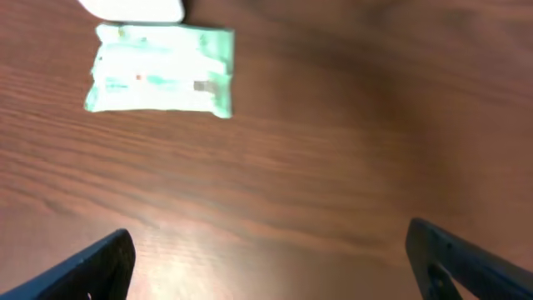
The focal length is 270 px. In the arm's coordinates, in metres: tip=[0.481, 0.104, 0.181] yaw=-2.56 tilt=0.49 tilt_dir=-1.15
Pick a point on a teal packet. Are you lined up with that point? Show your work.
Teal packet: at (163, 67)
Where the gripper would land: (249, 191)
Gap right in the picture ≈ -0.087 m
Gap up in the picture ≈ 0.125 m
Picture right, in the arm's axes = (cos(yaw), sin(yaw)) = (cos(-2.56), sin(-2.56)) = (-0.836, -0.549)
Picture up, in the arm's axes = (-sin(yaw), cos(yaw)) = (0.549, -0.836)
Move = gap right × picture right + gap up × picture up = -0.087 × (-0.836, -0.549) + 0.125 × (0.549, -0.836) = (0.141, -0.057) m
New position = tip + move = (0.481, 0.104) + (0.141, -0.057) = (0.622, 0.047) m
Length of the move = √(0.141² + (-0.057)²) = 0.152 m
Lined up (within 0.02 m)? 0.152 ≥ 0.02, so no
